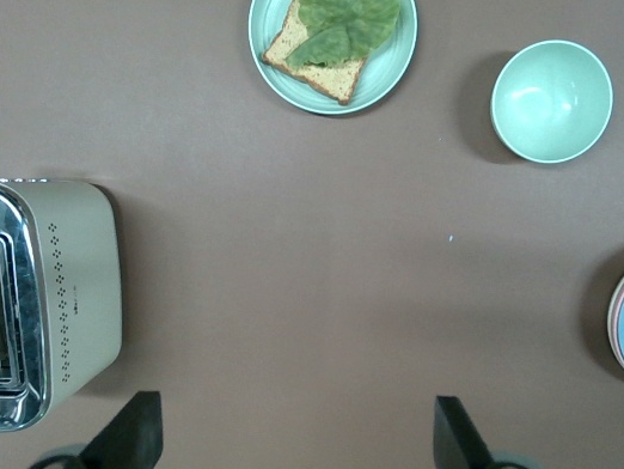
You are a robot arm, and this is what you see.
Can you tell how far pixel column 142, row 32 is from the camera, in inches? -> Approx. 22.9 inches
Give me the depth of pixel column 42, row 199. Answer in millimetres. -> Approx. 474 millimetres
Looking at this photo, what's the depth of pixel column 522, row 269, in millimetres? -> Approx. 583 millimetres
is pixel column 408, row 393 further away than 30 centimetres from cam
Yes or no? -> Yes
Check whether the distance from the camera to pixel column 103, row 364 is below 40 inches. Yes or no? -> Yes
